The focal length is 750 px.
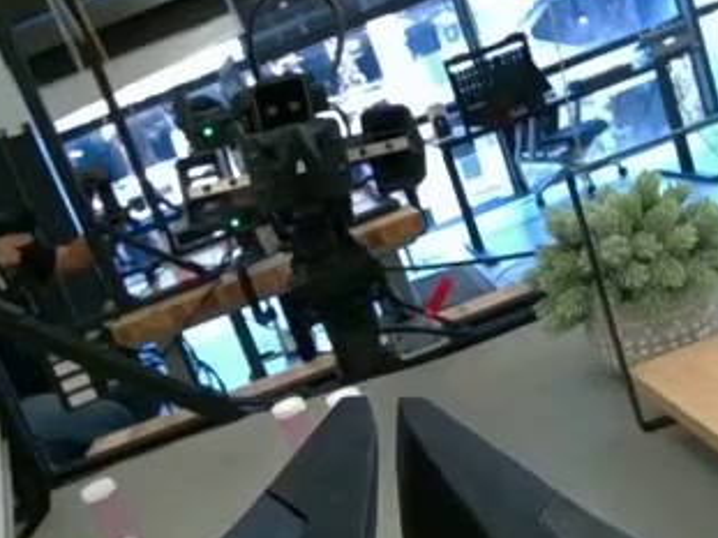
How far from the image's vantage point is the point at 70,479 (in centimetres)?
63.2

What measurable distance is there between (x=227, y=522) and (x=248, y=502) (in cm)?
2.2

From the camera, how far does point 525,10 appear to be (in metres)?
3.301

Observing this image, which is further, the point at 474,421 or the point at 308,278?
the point at 308,278

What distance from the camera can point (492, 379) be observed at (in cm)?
53.0

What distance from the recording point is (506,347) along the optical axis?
1.864 ft

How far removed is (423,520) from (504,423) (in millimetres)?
395

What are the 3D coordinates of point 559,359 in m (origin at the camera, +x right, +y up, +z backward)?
(0.139, -0.063, -0.522)

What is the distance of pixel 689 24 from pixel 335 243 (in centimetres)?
313.8

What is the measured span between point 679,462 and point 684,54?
130.53 inches

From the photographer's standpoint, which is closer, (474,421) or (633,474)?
(633,474)

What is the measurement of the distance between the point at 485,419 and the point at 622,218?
0.558ft

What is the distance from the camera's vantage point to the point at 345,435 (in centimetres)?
9.0

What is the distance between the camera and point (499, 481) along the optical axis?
0.077 meters

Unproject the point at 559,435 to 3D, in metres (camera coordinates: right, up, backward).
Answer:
(0.117, -0.098, -0.438)

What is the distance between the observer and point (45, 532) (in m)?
0.541

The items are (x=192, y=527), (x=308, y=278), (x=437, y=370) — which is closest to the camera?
(x=192, y=527)

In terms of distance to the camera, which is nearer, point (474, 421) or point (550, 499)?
point (550, 499)

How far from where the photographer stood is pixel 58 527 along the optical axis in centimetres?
54.2

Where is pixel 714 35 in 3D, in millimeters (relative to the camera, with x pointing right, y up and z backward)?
(1511, 988, -3300)

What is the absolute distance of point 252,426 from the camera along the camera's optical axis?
0.588 meters

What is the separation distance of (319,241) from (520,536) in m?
0.632

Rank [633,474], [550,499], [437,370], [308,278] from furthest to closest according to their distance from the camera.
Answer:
1. [308,278]
2. [437,370]
3. [633,474]
4. [550,499]
